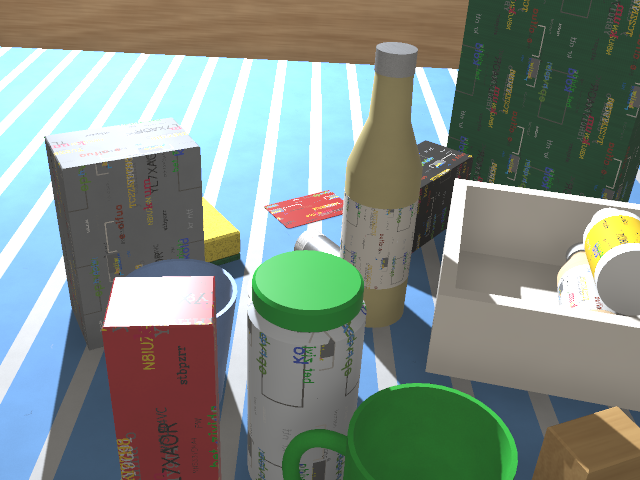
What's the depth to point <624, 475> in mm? roughly 435 mm
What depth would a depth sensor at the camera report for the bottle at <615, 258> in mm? roughly 523 mm
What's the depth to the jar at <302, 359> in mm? roughly 389 mm
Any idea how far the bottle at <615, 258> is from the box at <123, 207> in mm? roughly 358 mm
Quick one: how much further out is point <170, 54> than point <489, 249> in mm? roughly 506 mm
